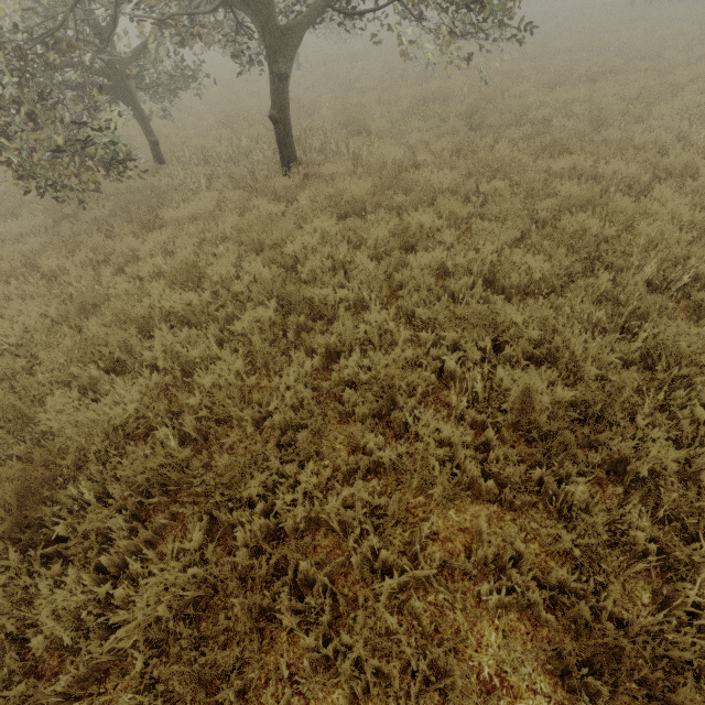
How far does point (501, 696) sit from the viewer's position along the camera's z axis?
2145 mm

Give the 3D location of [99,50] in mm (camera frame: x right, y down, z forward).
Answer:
(-5508, -6588, 7680)

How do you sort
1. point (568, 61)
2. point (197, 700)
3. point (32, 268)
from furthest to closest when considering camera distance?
1. point (568, 61)
2. point (32, 268)
3. point (197, 700)

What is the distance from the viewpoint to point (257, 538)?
8.93ft

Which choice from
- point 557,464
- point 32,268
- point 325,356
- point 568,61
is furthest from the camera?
point 568,61

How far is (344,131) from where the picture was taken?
10391mm

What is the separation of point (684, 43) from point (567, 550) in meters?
20.9

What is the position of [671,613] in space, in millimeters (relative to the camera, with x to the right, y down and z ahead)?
(1977, 1615, 2186)

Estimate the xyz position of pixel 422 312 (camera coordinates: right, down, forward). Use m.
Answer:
(0.87, -0.50, 4.39)

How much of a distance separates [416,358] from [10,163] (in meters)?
7.34

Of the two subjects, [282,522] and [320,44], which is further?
[320,44]

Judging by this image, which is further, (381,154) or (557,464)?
(381,154)

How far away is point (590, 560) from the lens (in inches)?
102

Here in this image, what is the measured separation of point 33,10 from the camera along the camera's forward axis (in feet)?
19.0

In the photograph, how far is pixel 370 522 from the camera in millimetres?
2586

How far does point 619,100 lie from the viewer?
9.17m

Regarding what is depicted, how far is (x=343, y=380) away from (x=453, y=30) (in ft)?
29.4

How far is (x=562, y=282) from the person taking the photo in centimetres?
478

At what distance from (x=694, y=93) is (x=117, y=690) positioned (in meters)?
15.5

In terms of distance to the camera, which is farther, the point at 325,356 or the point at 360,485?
the point at 325,356

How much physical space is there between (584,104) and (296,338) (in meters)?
10.2

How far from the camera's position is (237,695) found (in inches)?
86.1

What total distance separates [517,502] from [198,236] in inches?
256
